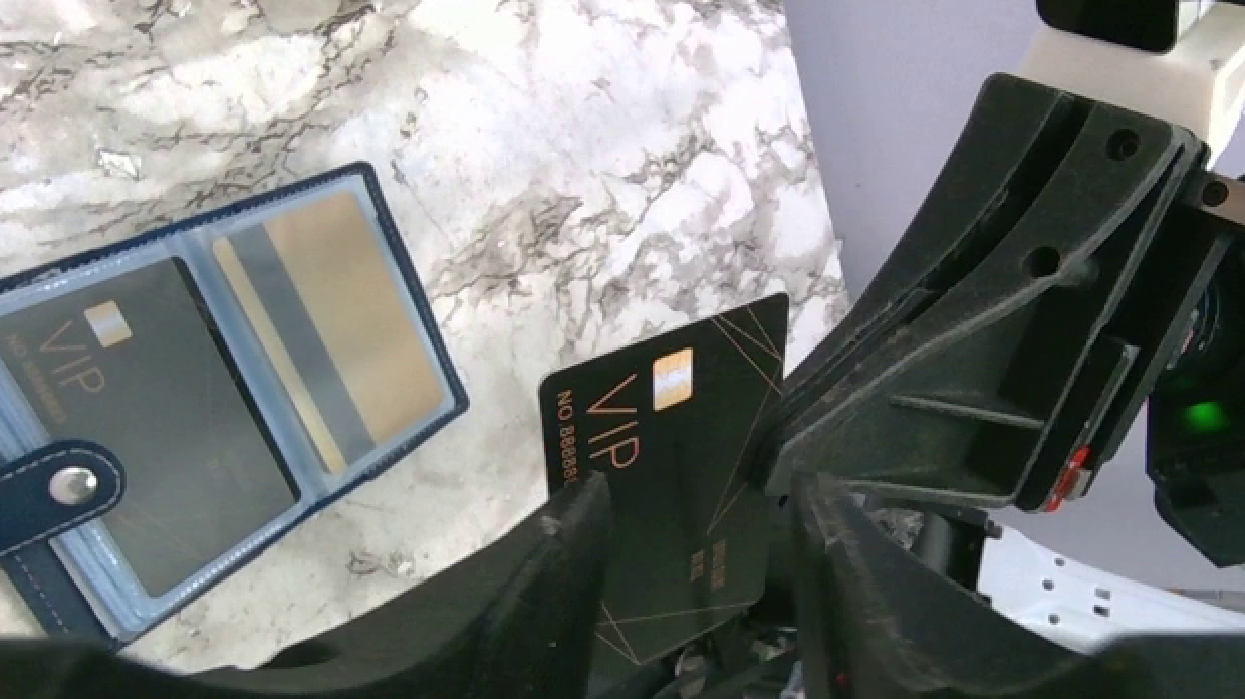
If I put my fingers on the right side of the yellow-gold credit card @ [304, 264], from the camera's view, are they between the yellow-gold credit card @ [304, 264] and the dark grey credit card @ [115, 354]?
No.
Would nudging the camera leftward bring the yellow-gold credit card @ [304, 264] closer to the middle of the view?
Yes.
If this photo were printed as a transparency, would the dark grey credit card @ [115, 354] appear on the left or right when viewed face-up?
Left.
